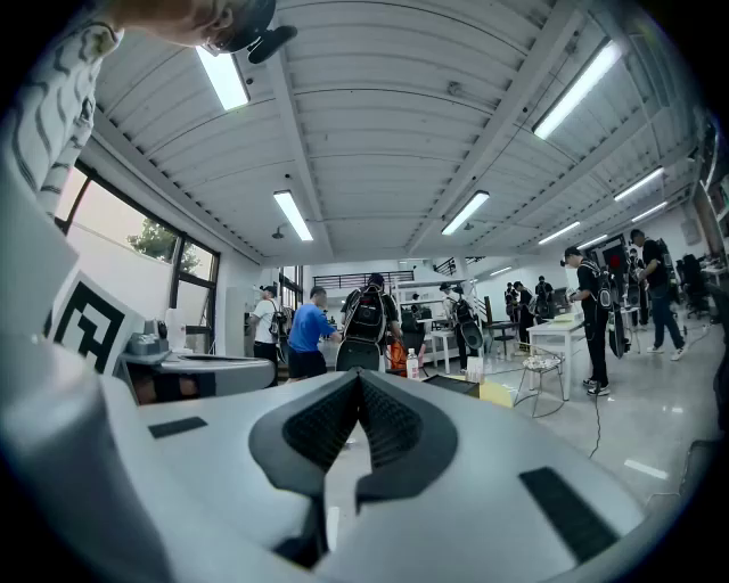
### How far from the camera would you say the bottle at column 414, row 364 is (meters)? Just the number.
0.87

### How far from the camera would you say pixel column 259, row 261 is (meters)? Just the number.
3.94

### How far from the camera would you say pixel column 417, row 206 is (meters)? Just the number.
2.67

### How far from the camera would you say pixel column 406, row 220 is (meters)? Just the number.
3.07

